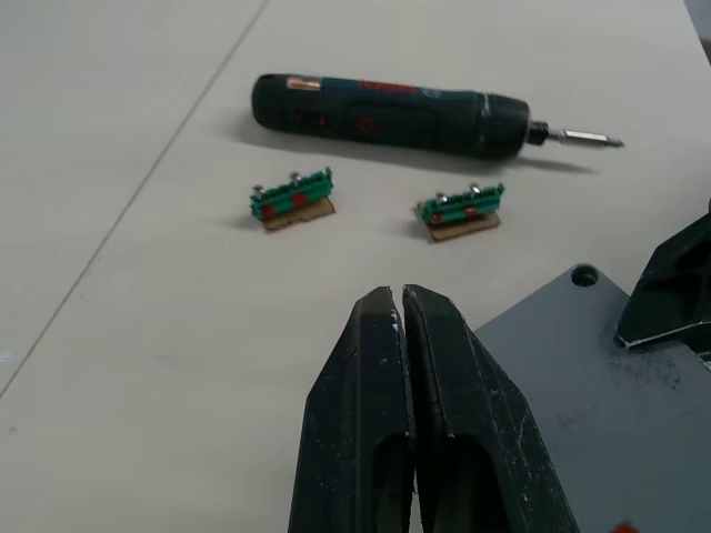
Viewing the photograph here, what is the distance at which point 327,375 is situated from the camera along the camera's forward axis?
69mm

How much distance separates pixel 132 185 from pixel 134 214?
23 mm

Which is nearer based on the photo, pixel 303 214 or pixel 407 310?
pixel 407 310

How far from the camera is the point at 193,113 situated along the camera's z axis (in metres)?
0.29

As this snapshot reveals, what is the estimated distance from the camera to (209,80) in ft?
1.03

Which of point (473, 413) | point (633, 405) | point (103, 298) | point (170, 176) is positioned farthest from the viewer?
point (170, 176)

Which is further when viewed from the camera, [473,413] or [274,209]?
[274,209]

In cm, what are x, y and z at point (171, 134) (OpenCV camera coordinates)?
(-11.8, -8.3, 28.1)

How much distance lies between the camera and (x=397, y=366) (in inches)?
2.62

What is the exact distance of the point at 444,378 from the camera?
0.212 feet

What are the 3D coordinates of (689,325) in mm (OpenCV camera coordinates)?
(84, 16, 108)

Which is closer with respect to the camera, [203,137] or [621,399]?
[621,399]

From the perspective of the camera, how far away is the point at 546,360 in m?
0.12

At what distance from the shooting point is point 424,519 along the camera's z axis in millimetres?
66

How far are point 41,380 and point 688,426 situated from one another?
23.5cm

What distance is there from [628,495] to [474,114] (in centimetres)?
21.9

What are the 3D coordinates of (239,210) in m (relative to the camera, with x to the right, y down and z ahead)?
(-0.066, -0.031, 0.251)

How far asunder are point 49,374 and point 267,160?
16.2 centimetres

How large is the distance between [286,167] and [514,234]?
5.67 inches

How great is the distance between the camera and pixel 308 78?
27.0 cm

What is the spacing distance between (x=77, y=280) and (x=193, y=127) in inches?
4.89

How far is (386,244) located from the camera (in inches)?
9.59

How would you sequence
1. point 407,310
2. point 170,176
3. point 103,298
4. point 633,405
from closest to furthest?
point 407,310 < point 633,405 < point 103,298 < point 170,176
